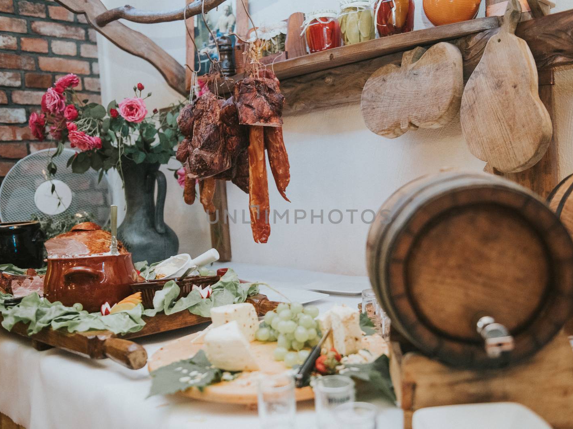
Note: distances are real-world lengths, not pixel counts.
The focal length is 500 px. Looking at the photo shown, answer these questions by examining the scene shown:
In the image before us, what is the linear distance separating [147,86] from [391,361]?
2265 mm

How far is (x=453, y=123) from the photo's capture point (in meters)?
1.44

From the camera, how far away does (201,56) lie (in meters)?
2.06

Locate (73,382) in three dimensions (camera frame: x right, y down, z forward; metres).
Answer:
(-0.36, 0.29, 0.86)

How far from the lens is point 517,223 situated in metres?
0.56

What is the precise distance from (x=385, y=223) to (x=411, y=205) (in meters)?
0.04

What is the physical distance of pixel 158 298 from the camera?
3.34 ft

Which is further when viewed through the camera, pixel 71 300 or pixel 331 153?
pixel 331 153

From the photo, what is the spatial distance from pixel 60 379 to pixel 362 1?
1.21 metres

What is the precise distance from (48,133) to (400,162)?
1.28m

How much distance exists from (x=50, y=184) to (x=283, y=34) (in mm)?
1241

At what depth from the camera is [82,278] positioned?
1032 millimetres

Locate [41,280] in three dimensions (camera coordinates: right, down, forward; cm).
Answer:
(-63, 17, 130)

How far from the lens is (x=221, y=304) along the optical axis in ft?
3.55

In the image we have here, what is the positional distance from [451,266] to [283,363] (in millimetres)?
337

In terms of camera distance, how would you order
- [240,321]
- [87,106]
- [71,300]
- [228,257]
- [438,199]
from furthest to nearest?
[228,257] > [87,106] > [71,300] > [240,321] > [438,199]

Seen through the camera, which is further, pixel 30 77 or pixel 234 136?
pixel 30 77

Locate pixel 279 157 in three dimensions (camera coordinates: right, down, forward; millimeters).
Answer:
(-19, -147, 1287)

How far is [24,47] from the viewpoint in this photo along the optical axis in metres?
2.47

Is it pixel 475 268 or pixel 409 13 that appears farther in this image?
pixel 409 13

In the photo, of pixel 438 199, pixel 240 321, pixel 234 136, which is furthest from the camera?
pixel 234 136

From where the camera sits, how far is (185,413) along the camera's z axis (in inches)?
27.2

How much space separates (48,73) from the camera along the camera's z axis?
2.55 metres
